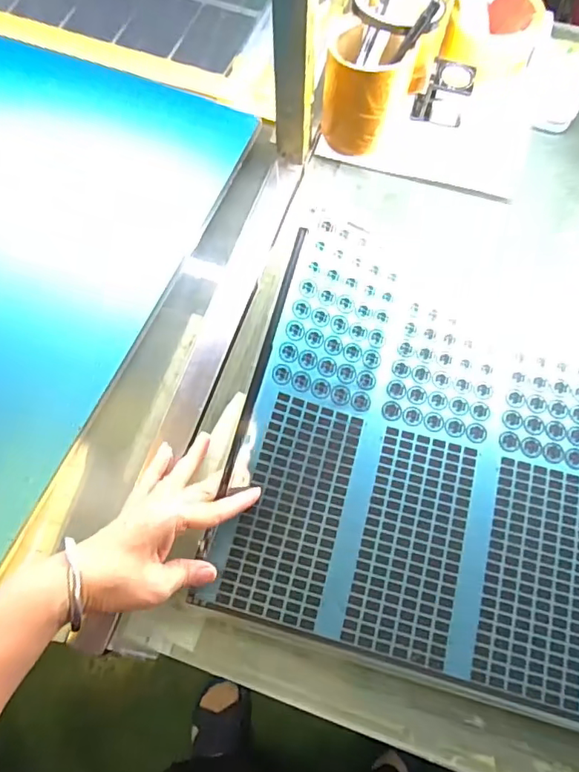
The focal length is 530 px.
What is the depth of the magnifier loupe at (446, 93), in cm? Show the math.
Opposite edges: (452, 61), (435, 125)
True size: about 6.9 cm
Apparent size = sqrt((452 - 435)^2 + (125 - 61)^2) = 66 px
Depth = focal length * true size / apparent size = 530 * 6.9 / 66 = 55.4 cm
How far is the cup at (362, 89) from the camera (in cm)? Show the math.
Opposite edges: (388, 43), (338, 154)
True size: about 12.0 cm
Apparent size = sqrt((388 - 338)^2 + (154 - 43)^2) = 122 px
Depth = focal length * true size / apparent size = 530 * 12.0 / 122 = 52.1 cm
